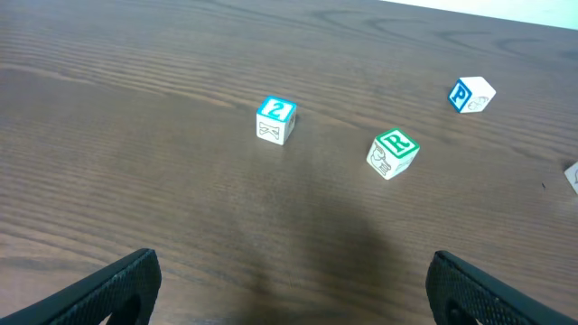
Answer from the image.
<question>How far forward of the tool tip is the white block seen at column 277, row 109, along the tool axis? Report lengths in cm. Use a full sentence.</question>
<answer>Ignoring sideways offset, the white block seen at column 277, row 109 is ahead of the fingertips along the approach axis by 18.9 cm.</answer>
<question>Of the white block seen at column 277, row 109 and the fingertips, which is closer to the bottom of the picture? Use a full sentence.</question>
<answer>The fingertips are closer to the bottom edge than the white block seen at column 277, row 109.</answer>
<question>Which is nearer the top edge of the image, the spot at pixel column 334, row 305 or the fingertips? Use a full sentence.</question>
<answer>The fingertips are nearer the top of the image than the spot at pixel column 334, row 305.</answer>
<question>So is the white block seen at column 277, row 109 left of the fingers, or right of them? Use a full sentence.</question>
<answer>For alignment with the white block seen at column 277, row 109, the direction of travel is left.</answer>
